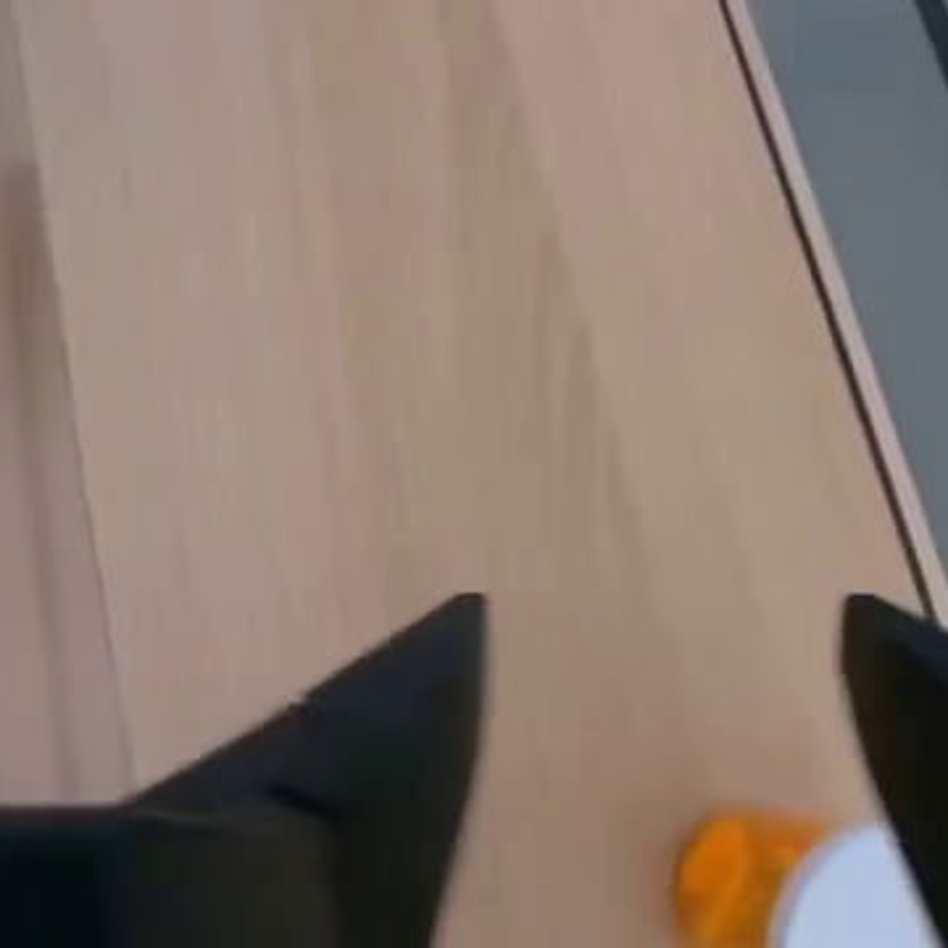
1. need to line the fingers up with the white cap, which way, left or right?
right
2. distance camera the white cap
15.1 centimetres
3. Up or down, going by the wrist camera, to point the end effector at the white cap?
down
